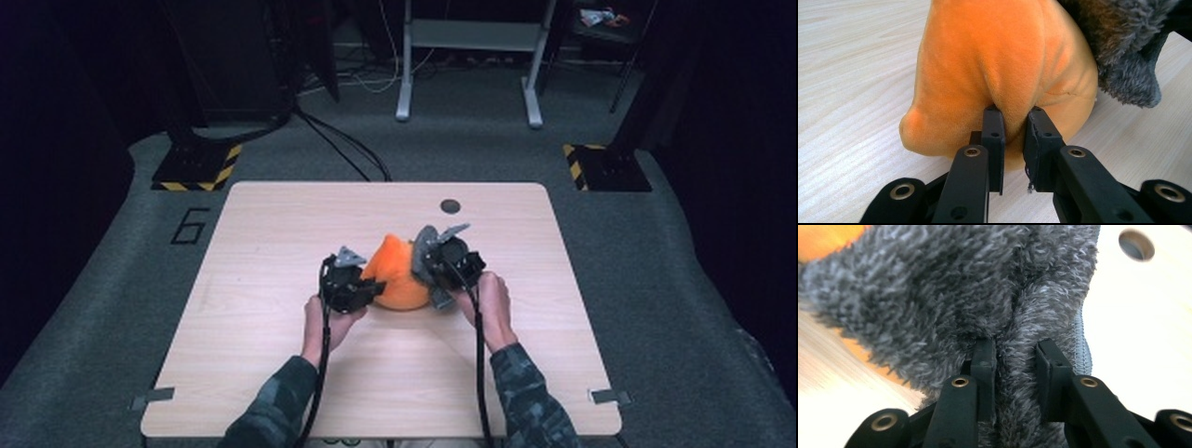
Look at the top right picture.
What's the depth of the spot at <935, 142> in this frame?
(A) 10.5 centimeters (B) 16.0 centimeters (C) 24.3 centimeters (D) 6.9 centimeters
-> A
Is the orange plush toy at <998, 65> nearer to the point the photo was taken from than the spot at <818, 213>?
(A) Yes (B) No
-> A
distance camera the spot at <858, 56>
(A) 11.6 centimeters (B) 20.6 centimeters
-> B
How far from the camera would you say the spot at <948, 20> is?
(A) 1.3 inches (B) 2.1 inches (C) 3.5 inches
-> C
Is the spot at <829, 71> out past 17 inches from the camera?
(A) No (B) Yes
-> A
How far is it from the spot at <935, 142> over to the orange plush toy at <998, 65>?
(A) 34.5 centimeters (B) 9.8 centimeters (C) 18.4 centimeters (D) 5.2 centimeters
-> D
